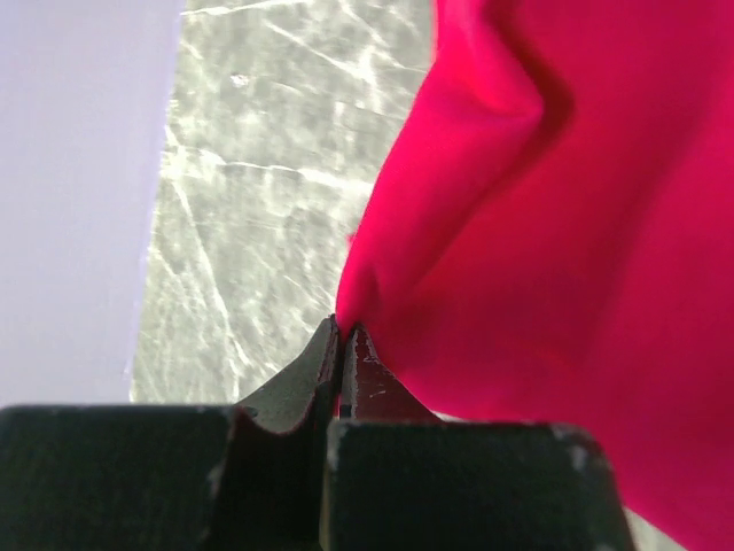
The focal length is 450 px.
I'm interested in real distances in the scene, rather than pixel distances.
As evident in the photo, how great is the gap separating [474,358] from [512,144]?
0.08 m

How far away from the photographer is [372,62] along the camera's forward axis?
0.23 meters

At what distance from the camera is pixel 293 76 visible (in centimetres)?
26.8

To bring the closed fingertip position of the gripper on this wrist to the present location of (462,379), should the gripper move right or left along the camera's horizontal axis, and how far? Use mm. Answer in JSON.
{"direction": "right", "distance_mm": 43}

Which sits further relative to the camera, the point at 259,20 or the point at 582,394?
the point at 259,20

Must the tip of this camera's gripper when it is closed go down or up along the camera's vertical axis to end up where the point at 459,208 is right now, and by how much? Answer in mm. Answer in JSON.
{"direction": "up", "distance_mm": 43}

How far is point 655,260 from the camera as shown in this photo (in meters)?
0.14

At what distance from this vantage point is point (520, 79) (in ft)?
0.49

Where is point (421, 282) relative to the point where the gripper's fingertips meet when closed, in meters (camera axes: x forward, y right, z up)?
(0.020, 0.027, 0.016)

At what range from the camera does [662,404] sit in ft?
0.49

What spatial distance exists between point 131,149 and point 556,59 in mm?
330

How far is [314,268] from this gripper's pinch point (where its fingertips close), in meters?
0.12

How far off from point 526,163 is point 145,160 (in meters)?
0.33

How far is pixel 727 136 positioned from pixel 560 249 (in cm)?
5.6

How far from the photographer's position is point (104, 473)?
0.100 feet

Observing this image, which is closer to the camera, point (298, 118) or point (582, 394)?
point (582, 394)

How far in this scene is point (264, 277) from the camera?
0.984 ft

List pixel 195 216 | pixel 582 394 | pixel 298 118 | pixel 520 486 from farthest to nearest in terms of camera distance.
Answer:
pixel 195 216
pixel 298 118
pixel 582 394
pixel 520 486

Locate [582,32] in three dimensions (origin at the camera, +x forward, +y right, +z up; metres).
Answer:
(0.142, 0.070, 0.079)

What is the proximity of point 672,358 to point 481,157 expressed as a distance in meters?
0.09

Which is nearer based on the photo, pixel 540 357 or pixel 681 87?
pixel 681 87

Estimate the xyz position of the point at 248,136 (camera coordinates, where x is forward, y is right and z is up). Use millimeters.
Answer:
(299, -78, 95)

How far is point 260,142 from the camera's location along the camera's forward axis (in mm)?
291

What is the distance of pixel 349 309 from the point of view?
145 millimetres

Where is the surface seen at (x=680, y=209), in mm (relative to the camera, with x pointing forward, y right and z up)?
(139, 99, 22)

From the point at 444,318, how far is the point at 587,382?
5.5 cm

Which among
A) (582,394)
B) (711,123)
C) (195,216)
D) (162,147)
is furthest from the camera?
(162,147)
